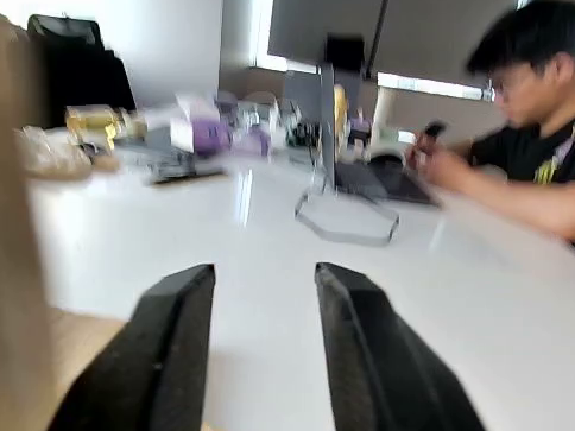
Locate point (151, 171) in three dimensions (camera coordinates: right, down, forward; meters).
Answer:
(-0.282, -0.090, 0.752)

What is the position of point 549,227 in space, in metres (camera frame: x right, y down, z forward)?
(0.520, 0.026, 0.737)

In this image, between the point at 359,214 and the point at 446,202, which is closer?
the point at 359,214

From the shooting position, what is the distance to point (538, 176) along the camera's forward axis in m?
0.935

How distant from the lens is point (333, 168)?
2.630 ft

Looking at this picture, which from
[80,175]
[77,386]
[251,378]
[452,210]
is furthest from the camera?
[452,210]

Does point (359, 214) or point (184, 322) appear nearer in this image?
point (184, 322)

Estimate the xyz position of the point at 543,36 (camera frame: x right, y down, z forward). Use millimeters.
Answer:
(558, -388, 847)

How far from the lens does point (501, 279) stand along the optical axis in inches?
20.70

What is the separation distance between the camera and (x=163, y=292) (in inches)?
2.93

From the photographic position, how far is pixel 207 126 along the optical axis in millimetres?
888

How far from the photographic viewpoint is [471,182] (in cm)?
88.3

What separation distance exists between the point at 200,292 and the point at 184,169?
29.15 inches

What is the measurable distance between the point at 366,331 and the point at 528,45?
40.39 inches

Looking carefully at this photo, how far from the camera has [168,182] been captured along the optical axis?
0.707 m

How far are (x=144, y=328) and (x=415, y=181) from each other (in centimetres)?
98.6

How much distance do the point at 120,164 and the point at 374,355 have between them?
0.778 m

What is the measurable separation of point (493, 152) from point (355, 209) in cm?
66.9

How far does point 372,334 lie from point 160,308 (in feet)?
0.134

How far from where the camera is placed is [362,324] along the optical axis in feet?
0.215

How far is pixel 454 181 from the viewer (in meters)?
0.911

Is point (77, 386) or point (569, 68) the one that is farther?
point (569, 68)

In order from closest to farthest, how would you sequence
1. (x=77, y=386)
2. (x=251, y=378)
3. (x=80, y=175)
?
(x=77, y=386) → (x=251, y=378) → (x=80, y=175)
